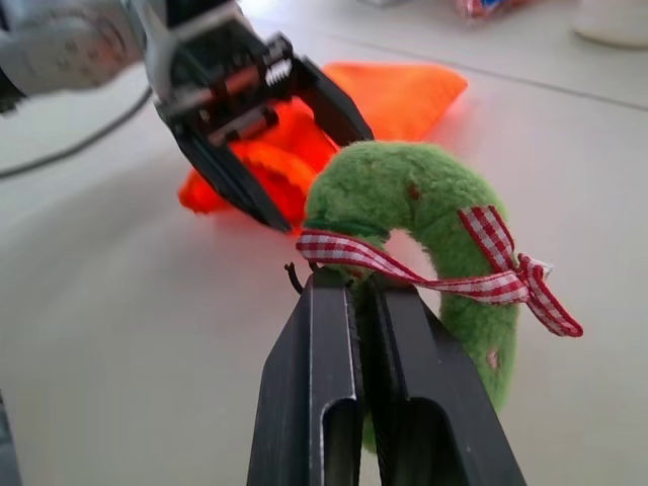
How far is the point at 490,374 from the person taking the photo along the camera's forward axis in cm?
9.2

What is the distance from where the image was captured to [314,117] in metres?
0.236

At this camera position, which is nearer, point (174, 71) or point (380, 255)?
point (380, 255)

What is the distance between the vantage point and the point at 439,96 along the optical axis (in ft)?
0.896

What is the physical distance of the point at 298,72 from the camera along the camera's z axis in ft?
0.732

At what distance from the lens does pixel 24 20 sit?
0.688 ft

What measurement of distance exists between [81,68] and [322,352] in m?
0.248

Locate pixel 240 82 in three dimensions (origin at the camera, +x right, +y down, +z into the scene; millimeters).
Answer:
(-39, -79, 197)

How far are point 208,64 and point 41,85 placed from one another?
0.396 feet

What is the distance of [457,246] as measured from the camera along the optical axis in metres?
0.092

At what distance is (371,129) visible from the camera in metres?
0.234

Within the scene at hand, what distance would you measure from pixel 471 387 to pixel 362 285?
37 millimetres

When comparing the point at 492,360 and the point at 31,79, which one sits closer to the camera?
the point at 492,360

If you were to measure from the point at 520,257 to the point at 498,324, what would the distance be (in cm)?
1.6

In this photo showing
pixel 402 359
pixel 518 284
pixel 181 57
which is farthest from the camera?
pixel 181 57

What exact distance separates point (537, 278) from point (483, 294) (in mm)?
14

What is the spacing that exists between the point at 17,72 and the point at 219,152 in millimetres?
136

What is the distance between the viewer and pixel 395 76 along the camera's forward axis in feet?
0.922

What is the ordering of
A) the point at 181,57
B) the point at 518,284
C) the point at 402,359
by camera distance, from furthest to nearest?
the point at 181,57 → the point at 518,284 → the point at 402,359

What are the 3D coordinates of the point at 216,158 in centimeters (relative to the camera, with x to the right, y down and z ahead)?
(-4.9, -4.0, 18.9)

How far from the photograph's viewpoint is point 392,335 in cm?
6.8

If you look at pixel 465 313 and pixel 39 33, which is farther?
pixel 39 33

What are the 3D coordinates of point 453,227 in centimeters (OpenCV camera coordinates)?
(3.1, -0.3, 9.2)
